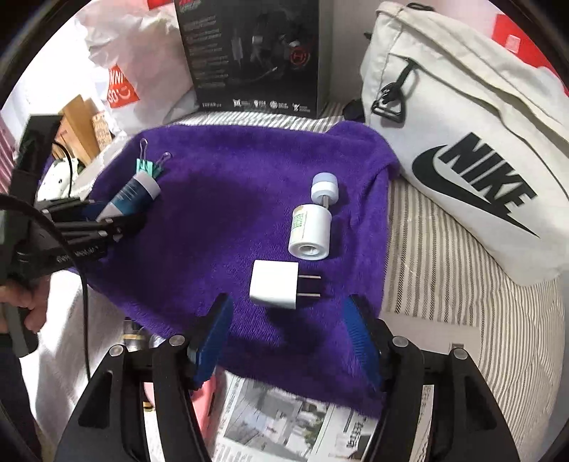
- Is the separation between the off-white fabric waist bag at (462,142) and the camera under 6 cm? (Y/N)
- N.
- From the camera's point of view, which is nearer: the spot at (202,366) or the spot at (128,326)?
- The spot at (202,366).
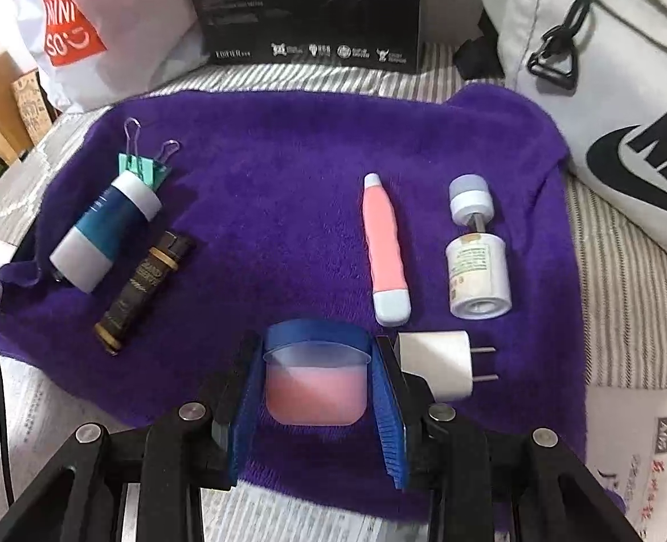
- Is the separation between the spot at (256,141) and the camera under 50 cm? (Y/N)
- Y.
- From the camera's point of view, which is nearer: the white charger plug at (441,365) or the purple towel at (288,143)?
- The white charger plug.
